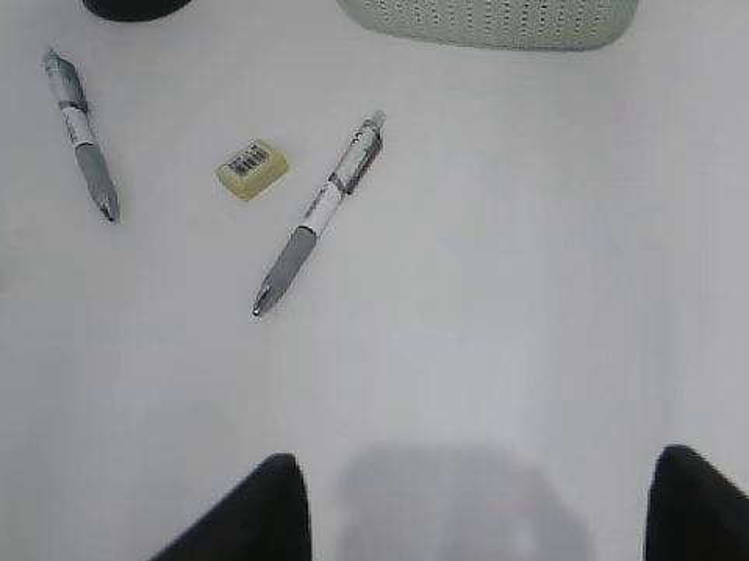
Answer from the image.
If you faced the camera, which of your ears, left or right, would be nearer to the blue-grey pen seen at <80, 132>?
right
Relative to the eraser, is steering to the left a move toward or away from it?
toward
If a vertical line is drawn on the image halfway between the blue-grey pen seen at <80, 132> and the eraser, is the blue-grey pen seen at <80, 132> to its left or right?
left
